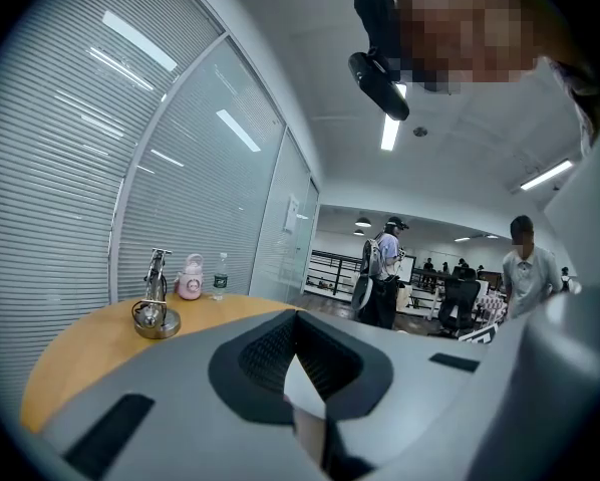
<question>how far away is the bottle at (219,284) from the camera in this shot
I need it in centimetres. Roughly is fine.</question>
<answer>65 centimetres.</answer>
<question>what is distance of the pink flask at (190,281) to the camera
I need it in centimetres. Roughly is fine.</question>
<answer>55 centimetres.</answer>
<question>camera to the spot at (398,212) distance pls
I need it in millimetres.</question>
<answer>2882 millimetres.</answer>
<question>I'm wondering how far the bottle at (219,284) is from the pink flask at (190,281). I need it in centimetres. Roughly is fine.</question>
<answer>14 centimetres.</answer>
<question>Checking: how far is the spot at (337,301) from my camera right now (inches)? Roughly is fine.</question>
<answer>122 inches.</answer>
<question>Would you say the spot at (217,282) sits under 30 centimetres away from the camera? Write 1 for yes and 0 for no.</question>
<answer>0</answer>
